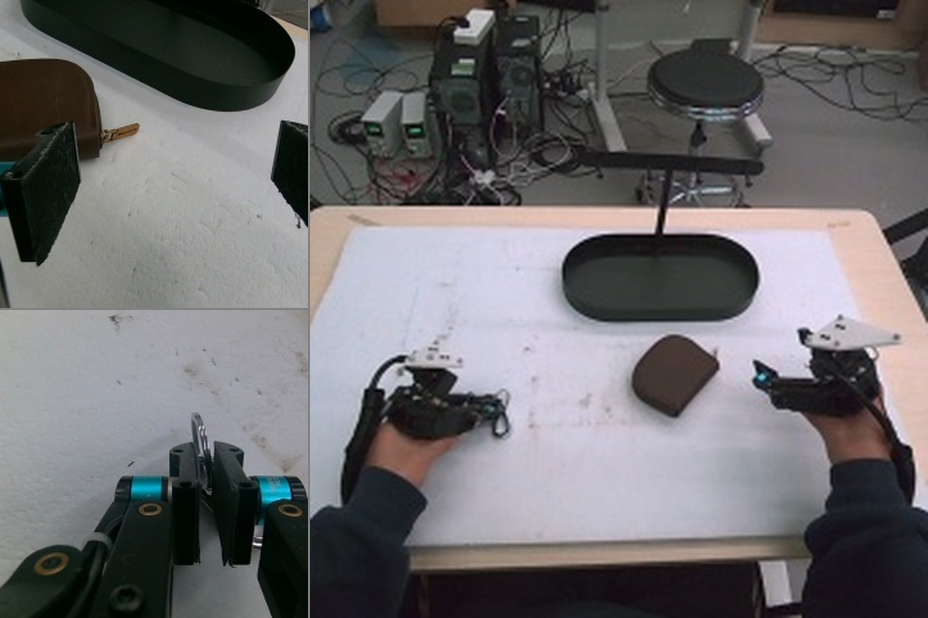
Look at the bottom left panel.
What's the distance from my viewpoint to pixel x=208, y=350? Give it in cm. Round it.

16 cm

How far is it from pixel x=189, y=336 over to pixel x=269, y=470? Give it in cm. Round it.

9 cm

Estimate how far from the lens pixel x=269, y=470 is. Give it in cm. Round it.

13 cm

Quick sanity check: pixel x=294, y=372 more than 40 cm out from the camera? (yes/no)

No

